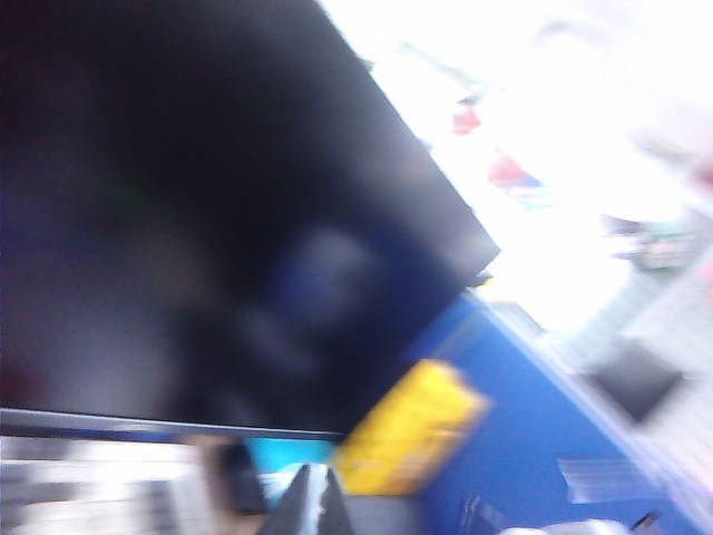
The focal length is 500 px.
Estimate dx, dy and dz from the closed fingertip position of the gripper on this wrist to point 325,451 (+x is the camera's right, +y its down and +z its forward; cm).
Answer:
(-6.4, 29.5, 82.7)

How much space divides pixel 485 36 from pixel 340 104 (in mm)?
2603

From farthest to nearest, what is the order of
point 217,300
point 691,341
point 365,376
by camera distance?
1. point 691,341
2. point 365,376
3. point 217,300

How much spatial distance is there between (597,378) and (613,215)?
1.42 m

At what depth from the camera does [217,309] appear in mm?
419

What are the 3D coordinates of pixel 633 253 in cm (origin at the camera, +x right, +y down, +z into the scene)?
(113.1, -6.5, 215.2)

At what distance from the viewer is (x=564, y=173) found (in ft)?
8.10

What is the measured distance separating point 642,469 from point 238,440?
62.5 centimetres

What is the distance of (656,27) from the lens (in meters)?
2.24

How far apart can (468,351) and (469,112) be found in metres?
2.00

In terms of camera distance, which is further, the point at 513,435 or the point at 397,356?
the point at 513,435

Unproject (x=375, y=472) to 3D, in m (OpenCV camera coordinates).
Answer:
(0.017, 0.346, 0.865)

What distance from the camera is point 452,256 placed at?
581 millimetres

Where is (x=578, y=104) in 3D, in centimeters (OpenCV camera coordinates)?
(105.2, -81.6, 251.7)

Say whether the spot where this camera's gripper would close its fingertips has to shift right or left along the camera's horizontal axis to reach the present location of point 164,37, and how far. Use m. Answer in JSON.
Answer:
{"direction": "left", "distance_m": 0.101}

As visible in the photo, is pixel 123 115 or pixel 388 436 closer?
pixel 123 115

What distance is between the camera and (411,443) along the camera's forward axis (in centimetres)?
86.2

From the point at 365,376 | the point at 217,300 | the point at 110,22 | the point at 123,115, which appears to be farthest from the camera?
the point at 365,376

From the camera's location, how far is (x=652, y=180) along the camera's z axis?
2.22 metres

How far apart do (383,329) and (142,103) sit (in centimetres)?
37.9

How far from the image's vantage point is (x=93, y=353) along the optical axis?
14.94 inches

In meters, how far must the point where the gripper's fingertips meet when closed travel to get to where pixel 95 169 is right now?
0.27

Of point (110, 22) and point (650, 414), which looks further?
point (650, 414)

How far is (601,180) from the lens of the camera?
235.3 centimetres

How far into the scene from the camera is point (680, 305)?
6.516ft

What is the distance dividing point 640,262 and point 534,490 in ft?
5.21

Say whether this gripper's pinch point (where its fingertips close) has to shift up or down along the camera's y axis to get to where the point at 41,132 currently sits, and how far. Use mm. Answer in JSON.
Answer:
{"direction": "up", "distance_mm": 112}
